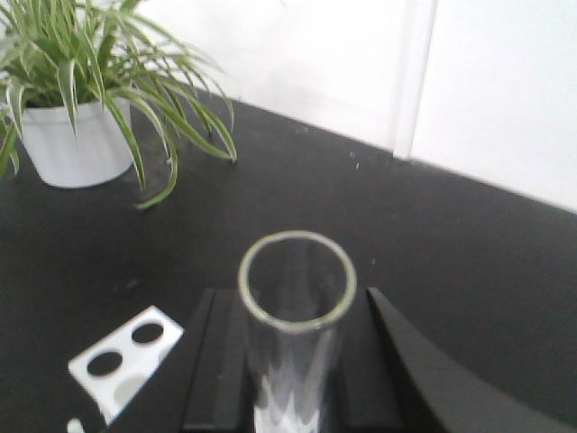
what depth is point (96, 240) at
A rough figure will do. I'd estimate 56 centimetres.
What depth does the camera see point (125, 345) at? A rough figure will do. Close to 32 centimetres.
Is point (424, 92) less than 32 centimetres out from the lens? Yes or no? No
